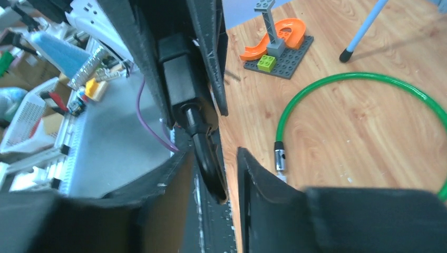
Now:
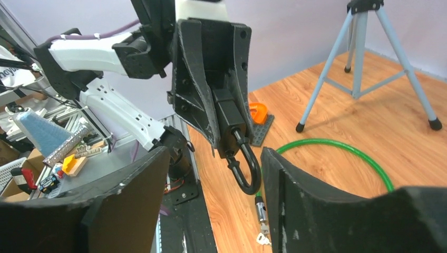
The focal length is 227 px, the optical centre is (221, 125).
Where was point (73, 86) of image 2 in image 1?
[54, 6]
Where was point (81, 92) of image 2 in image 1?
[67, 14]
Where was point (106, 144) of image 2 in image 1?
[124, 68]
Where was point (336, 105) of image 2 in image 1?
[407, 22]
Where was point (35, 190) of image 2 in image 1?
[66, 111]
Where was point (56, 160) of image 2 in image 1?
[79, 83]
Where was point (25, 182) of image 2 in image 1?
[56, 104]
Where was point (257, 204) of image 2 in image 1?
[276, 150]
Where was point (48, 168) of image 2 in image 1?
[74, 91]
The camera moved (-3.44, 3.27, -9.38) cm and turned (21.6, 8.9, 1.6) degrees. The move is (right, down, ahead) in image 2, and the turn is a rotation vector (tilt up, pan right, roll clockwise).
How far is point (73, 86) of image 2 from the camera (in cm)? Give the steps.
Same point in image 1: (54, 6)
Lens distortion: small
With the camera's turn undone = (54, 6) rotated by (-21.6, -8.9, -1.6) degrees = (15, 98)
Disparity in x = 15 − 73 = -58 px
Pixels from centre = 15 − 221 = -206 px
Depth = (focal length × move right − pixels from centre × move ahead) ÷ disparity = (227 × (-3.44) − (-206) × (-9.38)) ÷ (-58) = (-780.88 − 1932.28) ÷ (-58) = -2713.16 ÷ (-58) = 46.8 cm
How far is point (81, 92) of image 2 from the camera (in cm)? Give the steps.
Same point in image 1: (67, 14)
Lens distortion: small
With the camera's turn undone = (67, 14) rotated by (-21.6, -8.9, -1.6) degrees = (28, 105)
Disparity in x = 28 − 81 = -53 px
Pixels from centre = 28 − 221 = -193 px
Depth = (focal length × move right − pixels from centre × move ahead) ÷ disparity = (227 × (-3.44) − (-193) × (-9.38)) ÷ (-53) = (-780.88 − 1810.34) ÷ (-53) = -2591.22 ÷ (-53) = 48.9 cm
